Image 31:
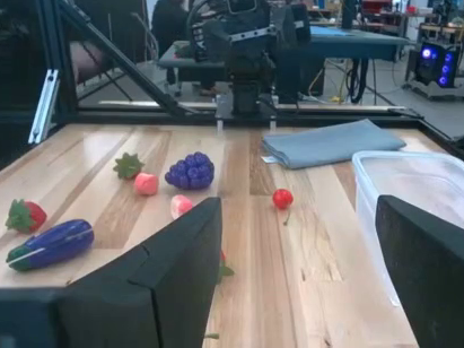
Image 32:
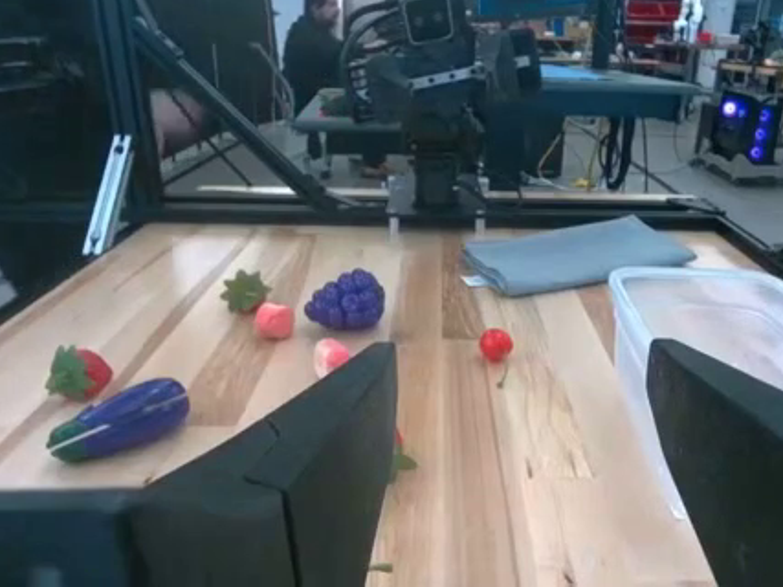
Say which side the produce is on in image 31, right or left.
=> left
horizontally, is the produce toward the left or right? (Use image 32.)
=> left
